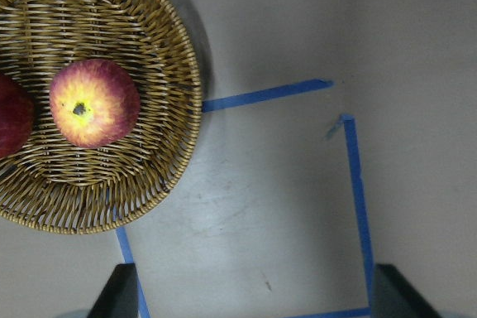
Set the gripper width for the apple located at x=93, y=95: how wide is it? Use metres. Maybe 0.067 metres.
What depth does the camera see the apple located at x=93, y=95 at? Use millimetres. About 284 millimetres.
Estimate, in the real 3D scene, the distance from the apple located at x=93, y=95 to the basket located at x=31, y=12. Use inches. Around 4.6 inches, point to point.
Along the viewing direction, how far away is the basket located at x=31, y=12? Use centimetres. Around 33.5 centimetres.
